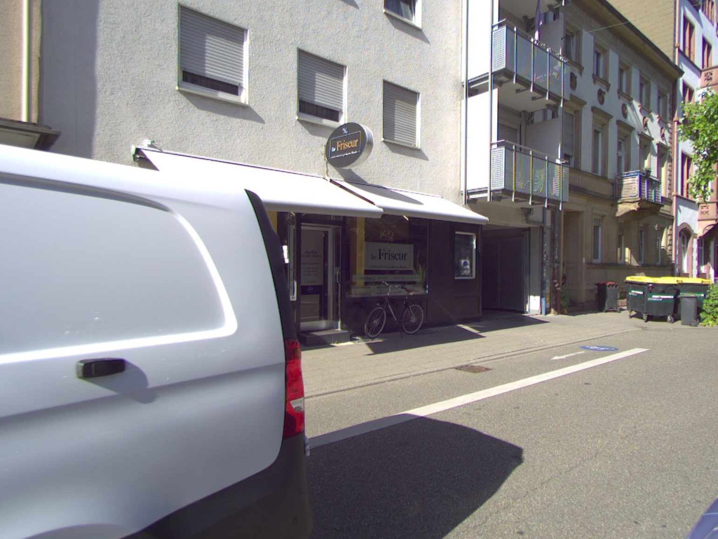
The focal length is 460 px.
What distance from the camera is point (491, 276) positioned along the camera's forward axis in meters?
16.3

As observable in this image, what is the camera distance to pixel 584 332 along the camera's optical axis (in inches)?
452

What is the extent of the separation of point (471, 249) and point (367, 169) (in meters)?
4.18

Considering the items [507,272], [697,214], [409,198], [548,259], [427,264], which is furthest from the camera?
[697,214]

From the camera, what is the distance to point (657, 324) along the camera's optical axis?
13.4 m

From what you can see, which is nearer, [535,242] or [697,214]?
[535,242]

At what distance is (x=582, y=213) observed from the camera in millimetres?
16552

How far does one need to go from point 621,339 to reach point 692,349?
65.7 inches

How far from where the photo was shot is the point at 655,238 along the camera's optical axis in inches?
826

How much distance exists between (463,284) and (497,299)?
447 centimetres

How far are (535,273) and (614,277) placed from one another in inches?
211

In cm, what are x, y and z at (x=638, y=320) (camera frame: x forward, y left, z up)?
(1403, -859, -149)

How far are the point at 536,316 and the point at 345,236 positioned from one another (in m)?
7.31

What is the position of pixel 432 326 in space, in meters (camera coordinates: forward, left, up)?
(11.33, -1.83, -1.36)

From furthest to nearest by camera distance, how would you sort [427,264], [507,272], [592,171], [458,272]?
[592,171]
[507,272]
[458,272]
[427,264]

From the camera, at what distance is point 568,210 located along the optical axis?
16894 millimetres

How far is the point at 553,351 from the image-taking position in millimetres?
9027

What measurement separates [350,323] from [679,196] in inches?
841

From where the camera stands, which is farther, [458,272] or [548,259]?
[548,259]

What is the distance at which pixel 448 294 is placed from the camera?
11.7 meters

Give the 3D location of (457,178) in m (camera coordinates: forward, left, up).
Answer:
(11.96, -2.59, 2.27)

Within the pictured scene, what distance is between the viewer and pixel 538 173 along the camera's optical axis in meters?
12.0

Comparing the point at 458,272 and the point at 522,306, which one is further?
the point at 522,306
